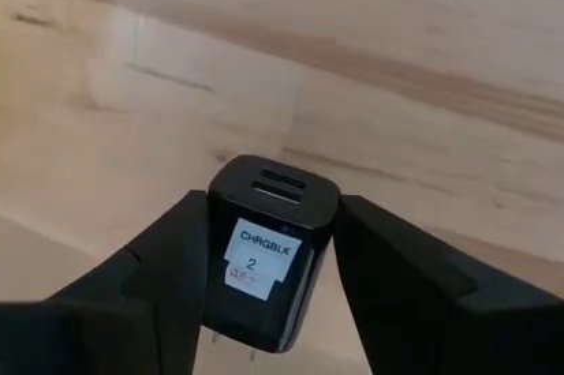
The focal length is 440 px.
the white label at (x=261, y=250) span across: 1.4 cm
